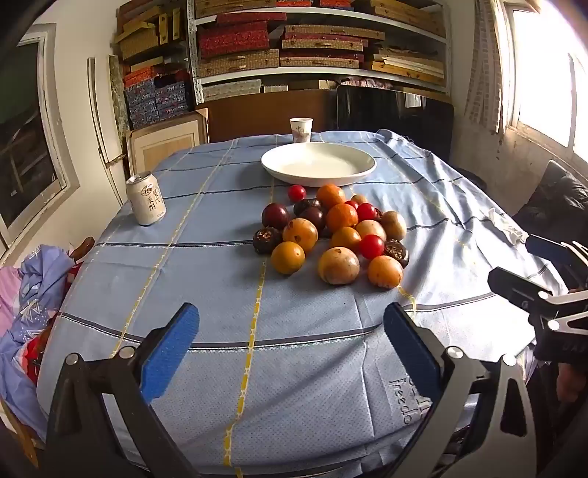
Query: Determine whether pixel x=425, y=353 or pixel x=444, y=165 is closer to the camera.
Result: Pixel x=425, y=353.
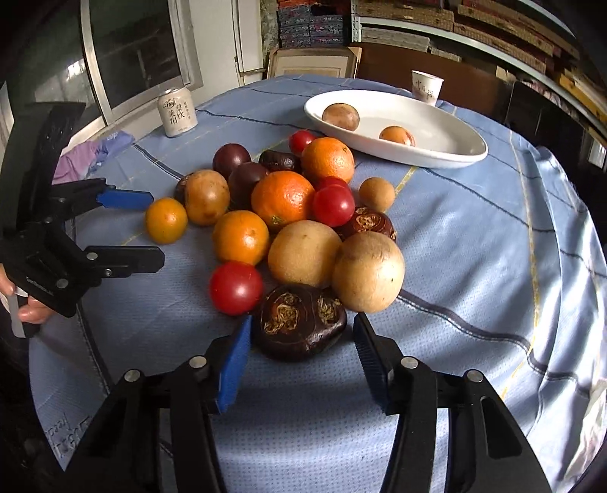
Query: Determine whether pixel x=228, y=410 or pixel x=489, y=327 is closer to the camera.
Result: Pixel x=228, y=410.
